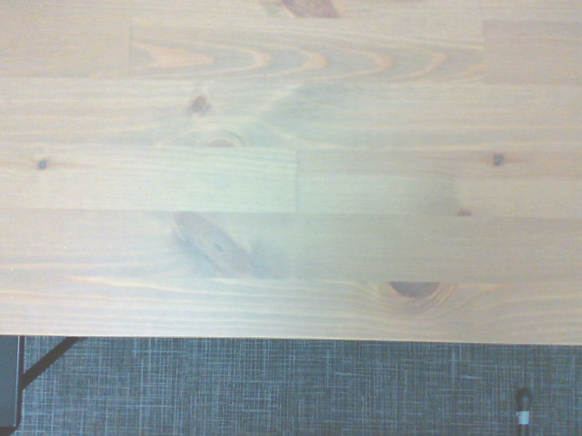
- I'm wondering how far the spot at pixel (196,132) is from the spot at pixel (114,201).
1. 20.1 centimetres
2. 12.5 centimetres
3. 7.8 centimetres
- 3.
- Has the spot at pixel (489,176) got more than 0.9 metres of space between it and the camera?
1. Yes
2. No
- 2.
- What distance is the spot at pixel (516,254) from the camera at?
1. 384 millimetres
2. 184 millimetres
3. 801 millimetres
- 1.
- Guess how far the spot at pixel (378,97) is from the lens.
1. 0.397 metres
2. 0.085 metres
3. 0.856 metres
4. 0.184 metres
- 1.
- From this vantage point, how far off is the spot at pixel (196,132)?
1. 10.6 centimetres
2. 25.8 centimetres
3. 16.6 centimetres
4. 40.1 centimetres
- 4.
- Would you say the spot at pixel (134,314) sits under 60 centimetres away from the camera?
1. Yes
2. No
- 1.
